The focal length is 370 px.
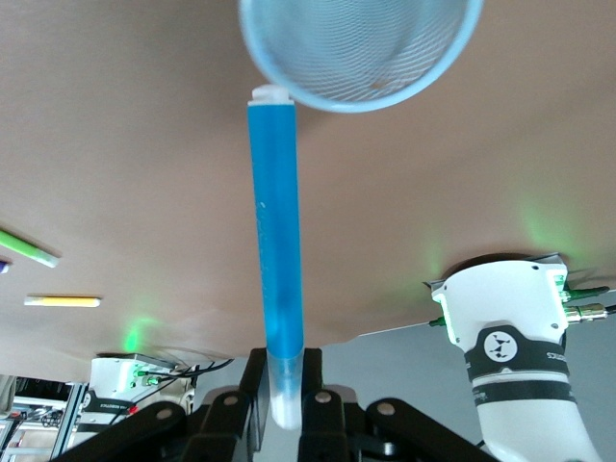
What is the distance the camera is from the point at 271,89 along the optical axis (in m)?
0.12

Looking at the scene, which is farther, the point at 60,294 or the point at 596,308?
the point at 60,294

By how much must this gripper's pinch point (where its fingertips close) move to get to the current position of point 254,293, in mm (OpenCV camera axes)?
(-84, 44, 474)

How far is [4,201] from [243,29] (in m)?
0.36

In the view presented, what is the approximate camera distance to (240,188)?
38.9 cm

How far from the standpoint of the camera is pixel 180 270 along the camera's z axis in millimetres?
566

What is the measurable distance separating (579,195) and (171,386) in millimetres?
1156

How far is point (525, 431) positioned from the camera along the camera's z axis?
0.41 metres

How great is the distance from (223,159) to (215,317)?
18.81 inches

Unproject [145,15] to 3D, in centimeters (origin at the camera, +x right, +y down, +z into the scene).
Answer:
(-10.6, -13.9, 23.7)

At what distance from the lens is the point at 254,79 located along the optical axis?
0.28m

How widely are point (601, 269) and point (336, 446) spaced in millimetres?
613

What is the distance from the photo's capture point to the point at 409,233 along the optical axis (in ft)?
1.51

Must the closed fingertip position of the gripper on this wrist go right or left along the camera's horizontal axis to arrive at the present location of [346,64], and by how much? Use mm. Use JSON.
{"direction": "right", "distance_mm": 30}

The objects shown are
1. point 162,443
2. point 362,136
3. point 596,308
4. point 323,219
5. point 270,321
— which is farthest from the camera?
point 596,308

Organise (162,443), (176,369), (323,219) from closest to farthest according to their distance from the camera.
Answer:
(162,443) → (323,219) → (176,369)

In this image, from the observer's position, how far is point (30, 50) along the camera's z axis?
0.849 ft

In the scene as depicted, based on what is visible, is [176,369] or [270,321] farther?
[176,369]

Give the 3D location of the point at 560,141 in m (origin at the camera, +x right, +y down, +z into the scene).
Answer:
(0.220, -0.080, 0.324)

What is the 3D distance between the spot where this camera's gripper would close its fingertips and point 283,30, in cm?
15.3

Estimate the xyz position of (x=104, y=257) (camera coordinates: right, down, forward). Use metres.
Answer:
(-0.295, 0.036, 0.531)

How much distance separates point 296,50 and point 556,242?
447mm

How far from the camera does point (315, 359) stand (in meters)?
0.15

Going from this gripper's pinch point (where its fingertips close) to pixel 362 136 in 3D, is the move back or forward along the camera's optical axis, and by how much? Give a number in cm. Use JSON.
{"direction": "forward", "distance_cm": 16.0}

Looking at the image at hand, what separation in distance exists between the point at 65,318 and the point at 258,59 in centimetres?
83.4

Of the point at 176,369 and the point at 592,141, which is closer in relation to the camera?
the point at 592,141

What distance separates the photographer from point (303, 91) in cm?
17.2
